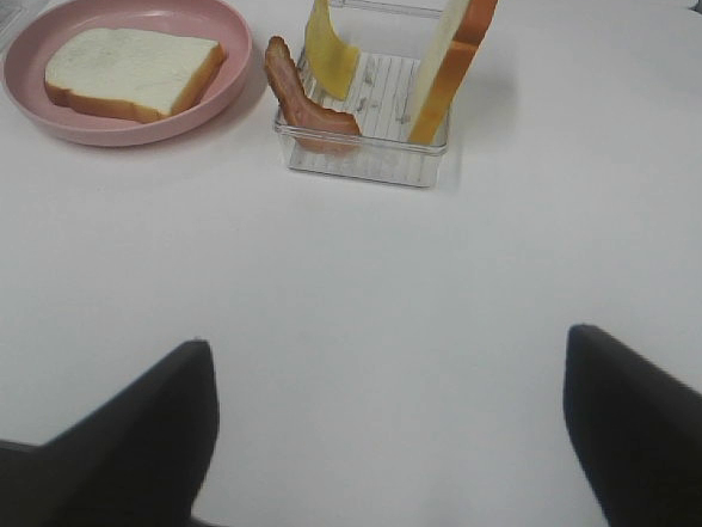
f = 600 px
How far is the bacon strip from my fingertips (centimetres)? A rough figure will do.
Answer: 36 centimeters.
